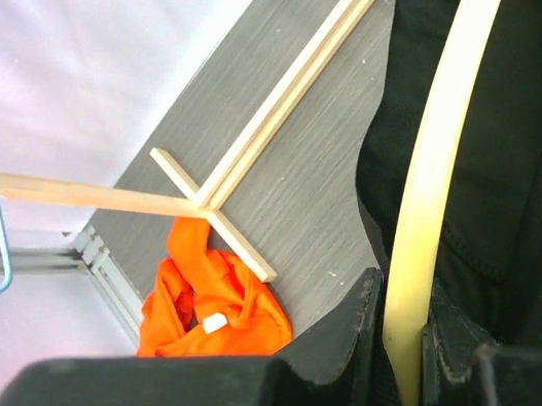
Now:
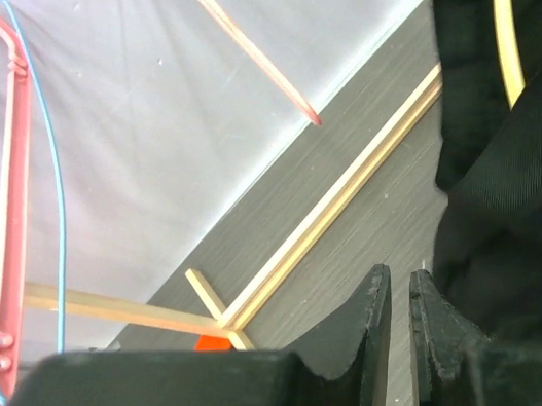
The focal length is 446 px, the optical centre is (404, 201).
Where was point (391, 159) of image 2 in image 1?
[368, 18]
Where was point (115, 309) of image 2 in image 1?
[81, 195]
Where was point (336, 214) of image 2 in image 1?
[310, 83]
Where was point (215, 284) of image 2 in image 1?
[184, 162]
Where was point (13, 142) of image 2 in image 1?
out of view
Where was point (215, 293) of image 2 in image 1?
[185, 172]
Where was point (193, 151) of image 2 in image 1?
[136, 11]
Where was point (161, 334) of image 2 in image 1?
[136, 216]
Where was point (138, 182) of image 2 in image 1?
[76, 49]
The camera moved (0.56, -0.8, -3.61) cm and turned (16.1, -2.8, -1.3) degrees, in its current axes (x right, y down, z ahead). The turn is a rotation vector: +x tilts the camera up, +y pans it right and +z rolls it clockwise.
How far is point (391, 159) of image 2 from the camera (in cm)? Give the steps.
Match in image 1: (368, 18)
Lens distortion: small
With the camera's turn undone = (368, 18) rotated by (-16.1, 2.8, 1.3) degrees = (394, 152)
Disparity in y = 152 - 159 = -7 px, too small to triangulate
Estimated depth ≈ 66.0 cm
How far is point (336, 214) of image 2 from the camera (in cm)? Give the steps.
Match in image 1: (310, 83)
Lens distortion: small
With the camera's turn undone = (310, 83) rotated by (-16.1, 2.8, 1.3) degrees = (337, 210)
Disparity in y = 210 - 214 = -4 px, too small to triangulate
Estimated depth ≈ 65.3 cm
